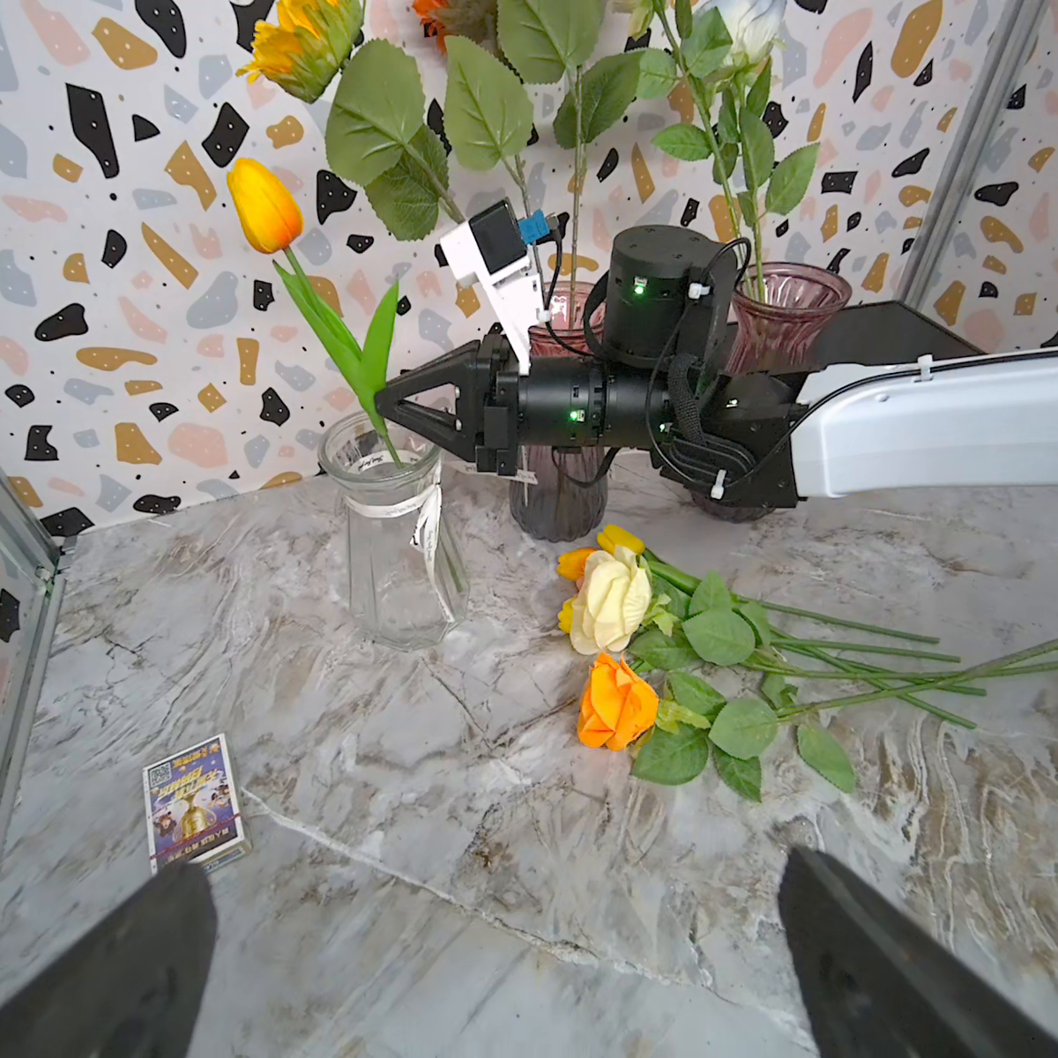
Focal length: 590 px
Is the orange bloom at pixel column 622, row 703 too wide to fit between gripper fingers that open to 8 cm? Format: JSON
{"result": false}
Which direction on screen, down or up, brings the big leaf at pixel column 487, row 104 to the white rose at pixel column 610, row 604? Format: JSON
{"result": "down"}
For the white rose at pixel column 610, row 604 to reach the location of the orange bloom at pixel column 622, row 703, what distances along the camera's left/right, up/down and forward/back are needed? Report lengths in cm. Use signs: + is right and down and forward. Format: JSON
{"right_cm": 0.4, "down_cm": 6.6, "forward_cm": -2.6}
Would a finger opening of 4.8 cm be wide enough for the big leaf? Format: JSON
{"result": false}
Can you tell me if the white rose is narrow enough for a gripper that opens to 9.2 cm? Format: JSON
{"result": true}
